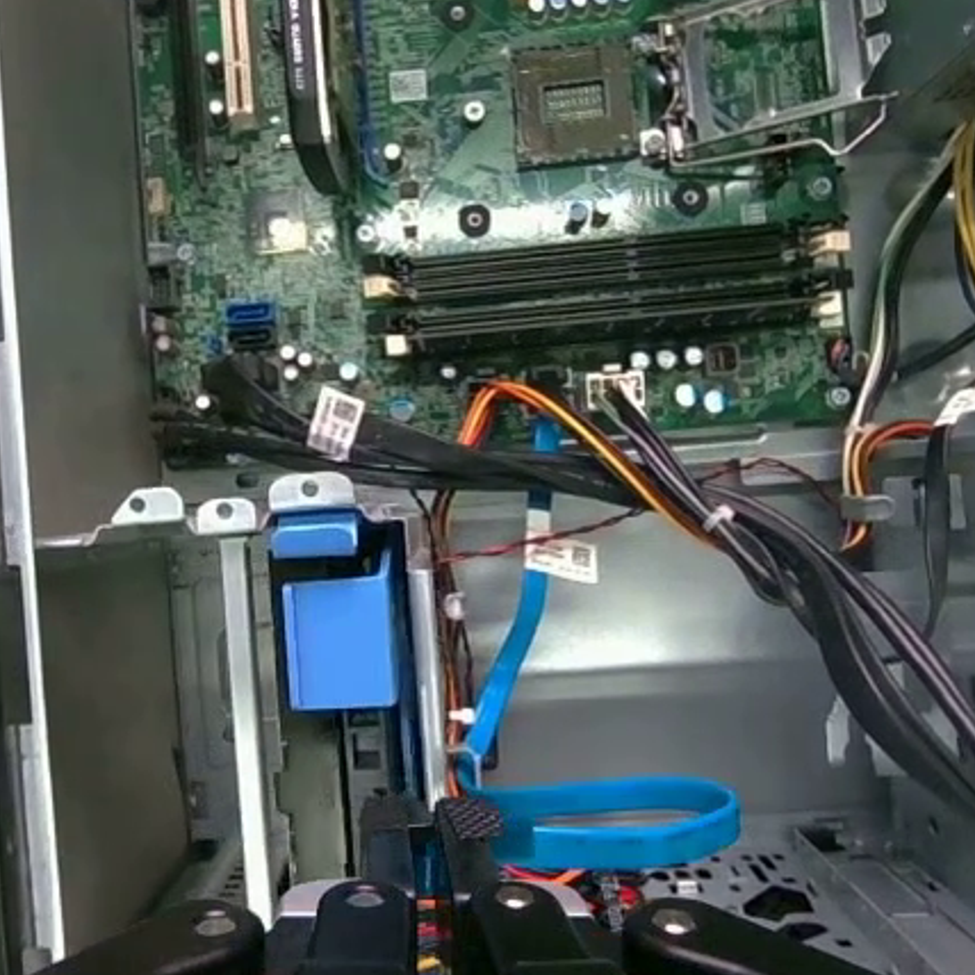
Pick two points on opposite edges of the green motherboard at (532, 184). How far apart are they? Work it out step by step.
True size ≈ 24.4 cm
Opposite edges: (144, 184), (839, 184)
Size in the image = 839 - 144 = 695 px
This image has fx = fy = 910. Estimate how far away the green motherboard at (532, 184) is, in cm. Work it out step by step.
Depth = focal length · true size / size in the image = 910 · 24.4 / 695 = 31.9 cm
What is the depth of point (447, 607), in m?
0.260
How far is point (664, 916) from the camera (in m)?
0.108
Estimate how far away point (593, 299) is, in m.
0.311
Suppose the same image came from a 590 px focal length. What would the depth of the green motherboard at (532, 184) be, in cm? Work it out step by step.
Depth = focal length · true size / size in the image = 590 · 24.4 / 695 = 20.7 cm
